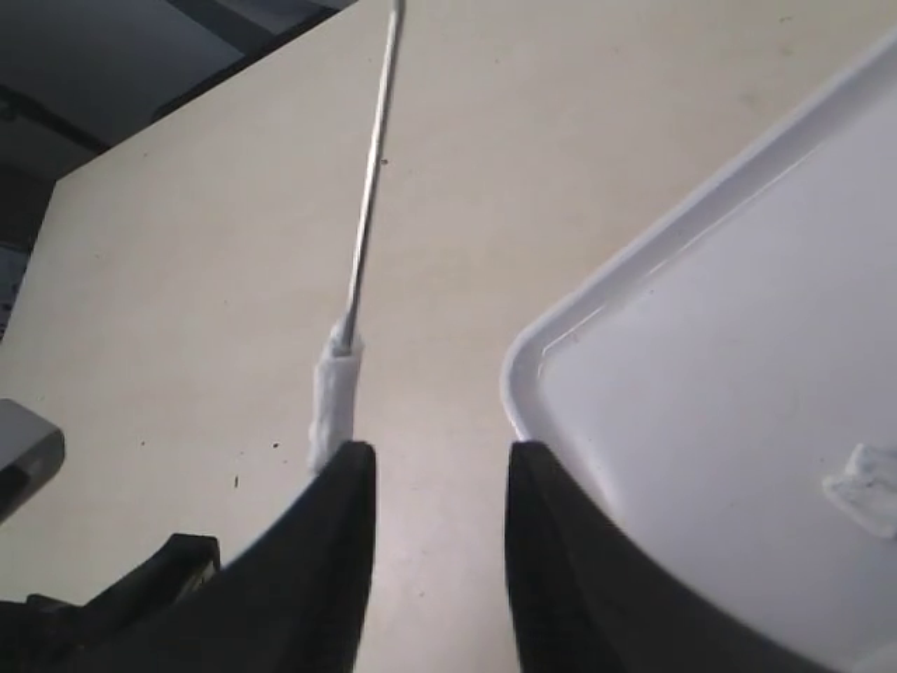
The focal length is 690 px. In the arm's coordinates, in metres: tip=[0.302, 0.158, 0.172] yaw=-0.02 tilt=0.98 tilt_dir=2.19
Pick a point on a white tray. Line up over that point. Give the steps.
White tray: at (711, 377)
Going straight down, the gripper lands at: (778, 541)
Offset right in the image ~ -0.016 m
Offset up in the image ~ 0.065 m
Image right, in the arm's axes = (cos(yaw), sin(yaw)) = (cos(-0.02), sin(-0.02)) = (1.000, -0.020)
Image up, in the arm's axes = (-sin(yaw), cos(yaw)) = (0.020, 1.000)
Move = offset right * image right + offset up * image up = -0.016 * (1.000, -0.020) + 0.065 * (0.020, 1.000) = (-0.015, 0.065) m
New position = tip + move = (0.302, 0.158) + (-0.015, 0.065) = (0.287, 0.223) m
Distance to move = sqrt((-0.015)**2 + 0.065**2) = 0.067 m
Lined up already (within 0.02 m)? 0.067 >= 0.02, so no
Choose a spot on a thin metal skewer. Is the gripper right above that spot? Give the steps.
Thin metal skewer: at (384, 94)
Going straight down, the gripper lands at: (778, 541)
Offset right in the image ~ -0.229 m
Offset up in the image ~ 0.318 m
Image right, in the arm's axes = (cos(yaw), sin(yaw)) = (cos(-0.02), sin(-0.02)) = (1.000, -0.020)
Image up, in the arm's axes = (-sin(yaw), cos(yaw)) = (0.020, 1.000)
Move = offset right * image right + offset up * image up = -0.229 * (1.000, -0.020) + 0.318 * (0.020, 1.000) = (-0.223, 0.323) m
New position = tip + move = (0.302, 0.158) + (-0.223, 0.323) = (0.079, 0.481) m
Distance to move = sqrt((-0.223)**2 + 0.323**2) = 0.393 m
Lined up (within 0.02 m)? 0.393 >= 0.02, so no
